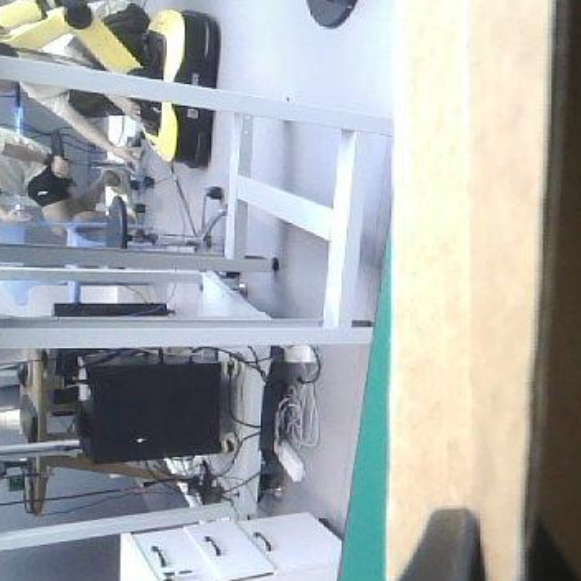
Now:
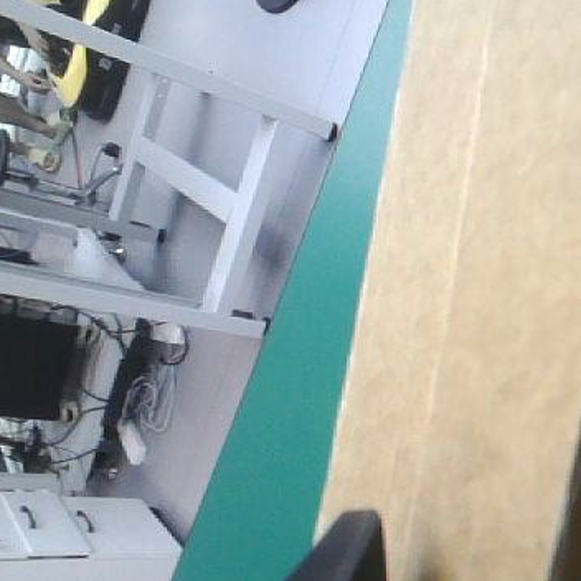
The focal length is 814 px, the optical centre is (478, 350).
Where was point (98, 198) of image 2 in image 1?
[212, 241]
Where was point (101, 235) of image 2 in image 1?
[222, 274]
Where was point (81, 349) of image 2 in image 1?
[227, 383]
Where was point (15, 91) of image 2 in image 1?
[122, 159]
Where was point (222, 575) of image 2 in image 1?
[378, 576]
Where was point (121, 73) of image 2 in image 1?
[208, 120]
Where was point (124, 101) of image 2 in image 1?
[216, 145]
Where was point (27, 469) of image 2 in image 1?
[204, 501]
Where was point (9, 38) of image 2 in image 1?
[104, 110]
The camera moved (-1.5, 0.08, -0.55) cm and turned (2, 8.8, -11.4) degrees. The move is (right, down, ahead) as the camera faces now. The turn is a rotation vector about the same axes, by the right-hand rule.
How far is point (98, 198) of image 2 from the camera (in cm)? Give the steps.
Same point in image 1: (212, 241)
Lens distortion: small
Without the rotation = (212, 241) rotated by (-2, -8.8, 11.4) degrees = (94, 198)
Shift in x = 94 − 98 = -4 px, too small to triangulate
Depth by eye ≈ 344.8 cm
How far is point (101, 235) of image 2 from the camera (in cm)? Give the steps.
Same point in image 1: (222, 274)
Lens distortion: small
Without the rotation = (222, 274) rotated by (-2, -8.8, 11.4) degrees = (98, 234)
Shift in x = 98 − 101 = -3 px, too small to triangulate
Depth by eye ≈ 315.0 cm
